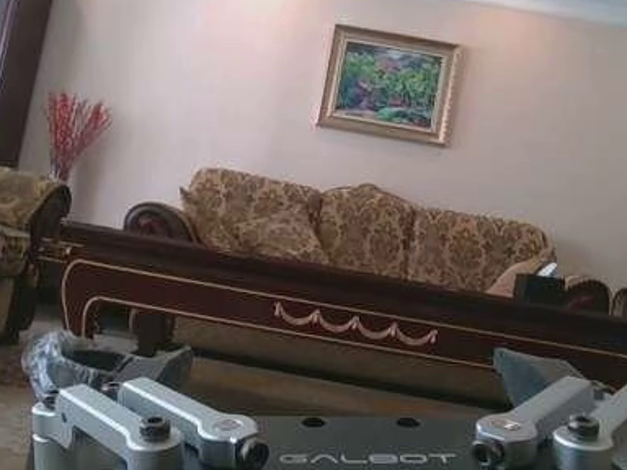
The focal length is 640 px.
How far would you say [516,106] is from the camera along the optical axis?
12.863ft

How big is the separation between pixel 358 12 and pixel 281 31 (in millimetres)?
498

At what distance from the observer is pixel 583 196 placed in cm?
387.5

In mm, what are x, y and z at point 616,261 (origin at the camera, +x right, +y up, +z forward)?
(1824, -161, 3841)

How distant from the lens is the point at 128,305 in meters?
1.795

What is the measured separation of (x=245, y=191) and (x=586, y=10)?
95.25 inches

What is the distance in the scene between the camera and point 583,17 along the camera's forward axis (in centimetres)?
394.7

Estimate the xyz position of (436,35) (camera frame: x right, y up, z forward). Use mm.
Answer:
(771, 1254, 3957)

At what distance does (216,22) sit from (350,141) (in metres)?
1.137

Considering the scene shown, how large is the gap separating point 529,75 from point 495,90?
235mm

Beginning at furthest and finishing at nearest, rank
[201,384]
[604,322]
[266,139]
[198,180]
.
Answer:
1. [266,139]
2. [198,180]
3. [201,384]
4. [604,322]

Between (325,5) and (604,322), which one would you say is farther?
(325,5)

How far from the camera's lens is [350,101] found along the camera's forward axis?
394.0 centimetres

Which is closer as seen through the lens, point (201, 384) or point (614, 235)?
point (201, 384)

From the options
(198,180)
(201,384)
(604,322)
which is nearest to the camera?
(604,322)

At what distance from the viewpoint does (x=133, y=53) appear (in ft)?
13.090

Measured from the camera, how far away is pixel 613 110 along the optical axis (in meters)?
3.907

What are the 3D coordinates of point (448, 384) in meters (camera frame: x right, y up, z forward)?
(0.610, -0.675, 2.917)

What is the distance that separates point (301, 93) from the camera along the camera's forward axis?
3.956 meters

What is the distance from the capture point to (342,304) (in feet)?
5.889

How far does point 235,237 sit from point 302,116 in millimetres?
1019

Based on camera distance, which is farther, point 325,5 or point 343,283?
point 325,5

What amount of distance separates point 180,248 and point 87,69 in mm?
2693
